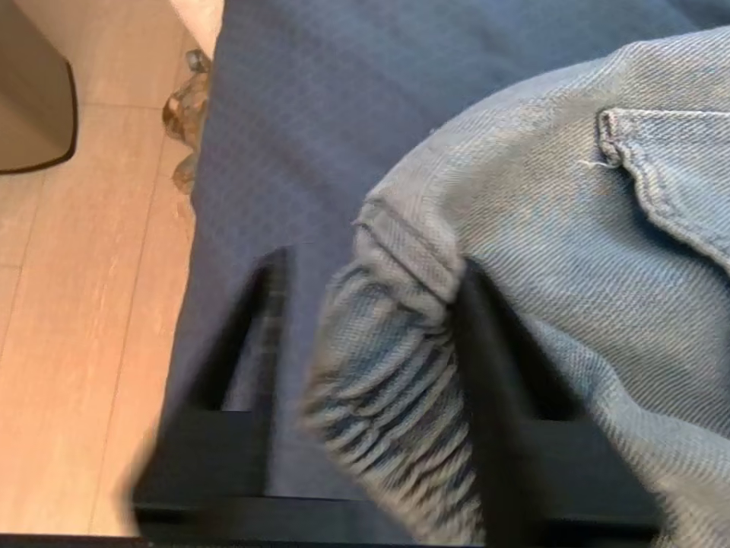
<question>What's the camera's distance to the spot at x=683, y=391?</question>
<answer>about 5.7 in</answer>
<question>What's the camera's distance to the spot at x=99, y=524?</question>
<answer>about 29.0 in</answer>
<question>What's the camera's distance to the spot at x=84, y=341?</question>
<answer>about 30.8 in</answer>
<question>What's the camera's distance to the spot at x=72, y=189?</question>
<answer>about 32.5 in</answer>
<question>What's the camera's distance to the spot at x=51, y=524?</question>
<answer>about 28.8 in</answer>
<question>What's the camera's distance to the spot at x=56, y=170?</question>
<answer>about 32.7 in</answer>
